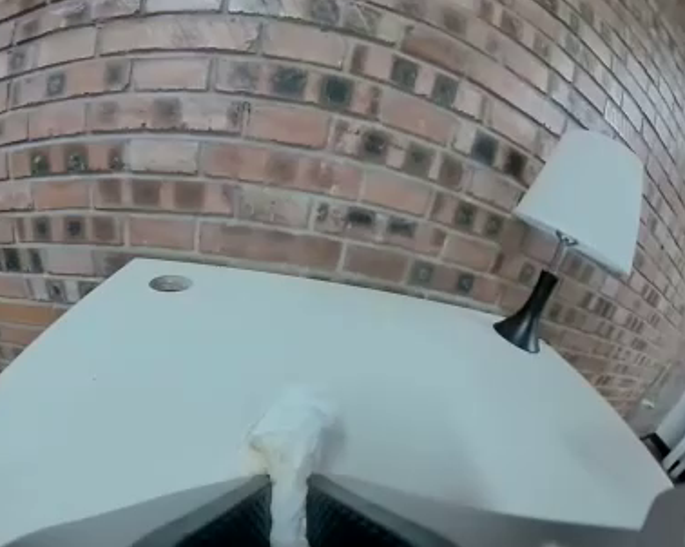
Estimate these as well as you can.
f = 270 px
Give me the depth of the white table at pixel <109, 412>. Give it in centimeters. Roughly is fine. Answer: 13 centimeters.
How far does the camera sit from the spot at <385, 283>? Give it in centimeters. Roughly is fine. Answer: 52 centimeters.
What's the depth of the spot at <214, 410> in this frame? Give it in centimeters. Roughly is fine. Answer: 16 centimeters.
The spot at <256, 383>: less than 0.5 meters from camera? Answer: Yes.
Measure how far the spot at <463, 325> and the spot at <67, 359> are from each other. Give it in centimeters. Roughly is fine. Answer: 55 centimeters.
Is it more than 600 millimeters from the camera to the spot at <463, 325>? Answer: No.
